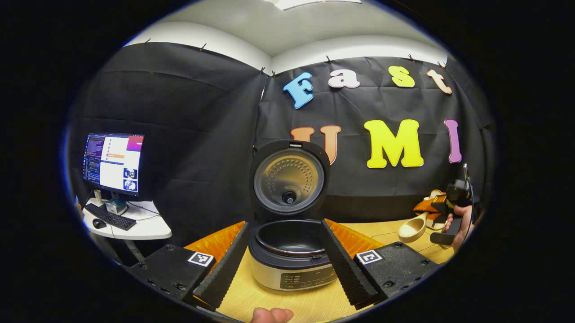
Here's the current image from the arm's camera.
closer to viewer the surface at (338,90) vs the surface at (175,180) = surface at (175,180)
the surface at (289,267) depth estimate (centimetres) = 16.9
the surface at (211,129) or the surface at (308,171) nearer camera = surface at (308,171)
